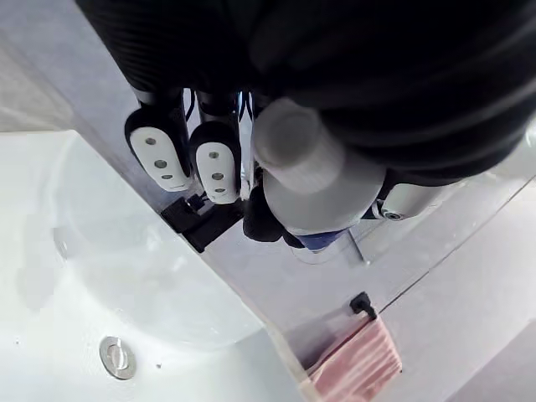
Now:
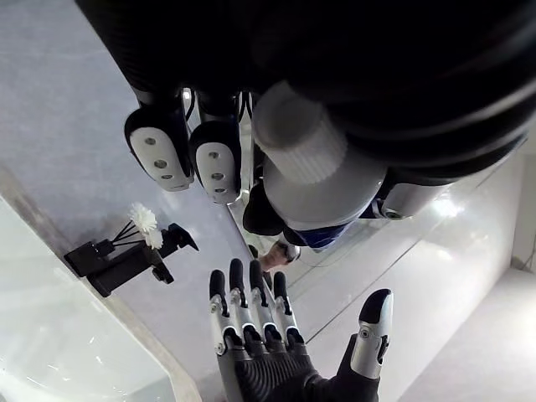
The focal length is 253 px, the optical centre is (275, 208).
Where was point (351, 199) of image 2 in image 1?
on the gripper
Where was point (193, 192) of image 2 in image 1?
hidden
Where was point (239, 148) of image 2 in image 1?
on the gripper
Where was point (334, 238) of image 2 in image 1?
on the gripper
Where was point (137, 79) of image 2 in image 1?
on the gripper
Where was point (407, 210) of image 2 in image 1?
on the gripper
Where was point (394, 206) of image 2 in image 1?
on the gripper
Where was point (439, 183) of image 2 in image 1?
on the gripper
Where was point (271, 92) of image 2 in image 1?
on the gripper
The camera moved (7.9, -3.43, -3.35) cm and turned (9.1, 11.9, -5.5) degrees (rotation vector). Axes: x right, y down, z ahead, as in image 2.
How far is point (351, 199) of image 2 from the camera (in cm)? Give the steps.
In image 1: it moves with the camera, so can't triangulate
Estimated depth ≈ 7.5 cm
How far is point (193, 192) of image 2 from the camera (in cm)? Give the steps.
In image 1: hidden, so can't triangulate
Estimated depth ≈ 54.3 cm
